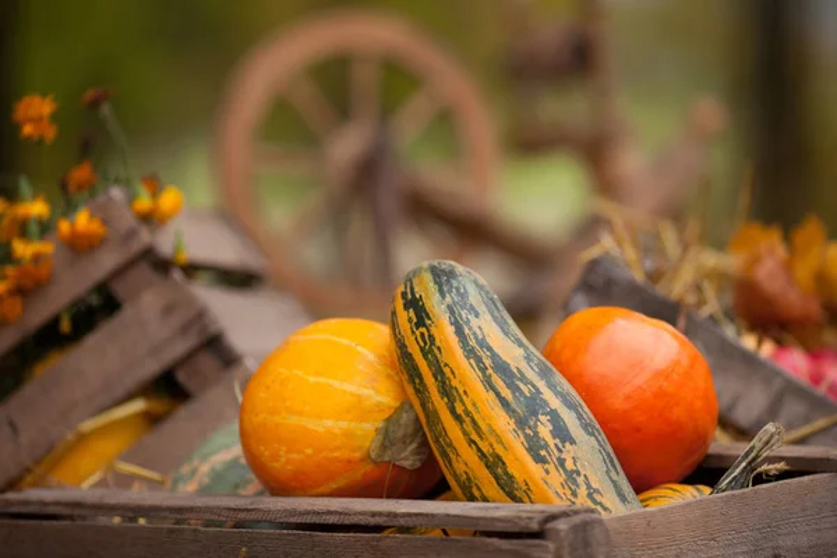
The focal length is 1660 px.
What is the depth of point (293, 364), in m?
1.532
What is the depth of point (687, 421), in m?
1.518
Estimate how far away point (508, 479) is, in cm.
139.8
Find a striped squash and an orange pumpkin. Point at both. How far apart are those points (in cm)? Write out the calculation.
Striped squash: pixel (497, 401), depth ~ 142.7 cm
Orange pumpkin: pixel (328, 415), depth ~ 149.0 cm
Gap in the image plane ~ 15.0 cm
Depth gap = 149.0 - 142.7 = 6.3 cm
Total distance = sqrt(gap in the image plane**2 + depth gap**2) = sqrt(15.0**2 + 6.3**2) = 16.3 cm
